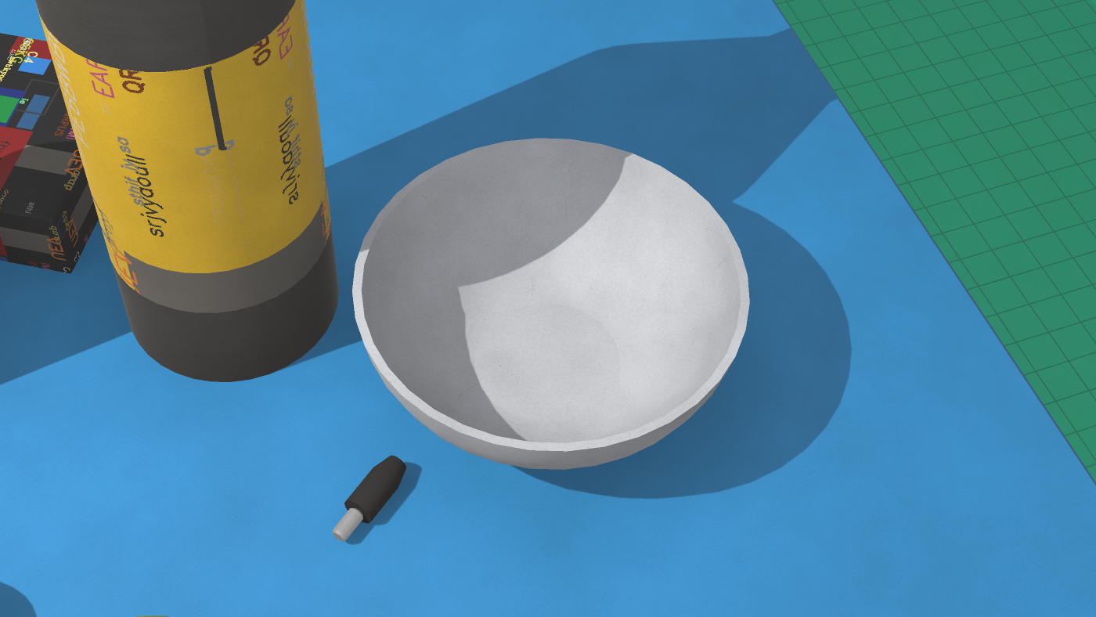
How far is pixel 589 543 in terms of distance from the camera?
53.8 cm

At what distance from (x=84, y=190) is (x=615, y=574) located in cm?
23.9

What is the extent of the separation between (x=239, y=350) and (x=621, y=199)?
14.4 cm

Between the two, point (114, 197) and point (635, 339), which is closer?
point (114, 197)

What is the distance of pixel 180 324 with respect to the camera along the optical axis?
1.796 ft

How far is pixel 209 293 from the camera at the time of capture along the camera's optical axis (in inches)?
20.94

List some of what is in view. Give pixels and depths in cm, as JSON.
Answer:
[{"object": "bowl", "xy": [550, 301], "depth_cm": 59.2}]

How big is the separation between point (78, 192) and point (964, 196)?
136.9 cm

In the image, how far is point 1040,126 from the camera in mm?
1873

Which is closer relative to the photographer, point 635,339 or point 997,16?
point 635,339

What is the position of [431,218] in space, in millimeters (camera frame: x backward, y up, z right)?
(-578, 32, -41)

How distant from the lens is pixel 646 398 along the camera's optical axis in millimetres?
564

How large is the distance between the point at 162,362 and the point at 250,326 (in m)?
0.044

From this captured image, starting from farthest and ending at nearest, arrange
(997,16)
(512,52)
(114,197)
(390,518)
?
(997,16), (512,52), (390,518), (114,197)

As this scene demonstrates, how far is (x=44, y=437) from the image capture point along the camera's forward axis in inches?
21.91

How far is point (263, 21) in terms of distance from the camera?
458mm

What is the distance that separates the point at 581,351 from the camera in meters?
0.580

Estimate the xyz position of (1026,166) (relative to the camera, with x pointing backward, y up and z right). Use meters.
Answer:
(-1.835, 0.159, 0.535)
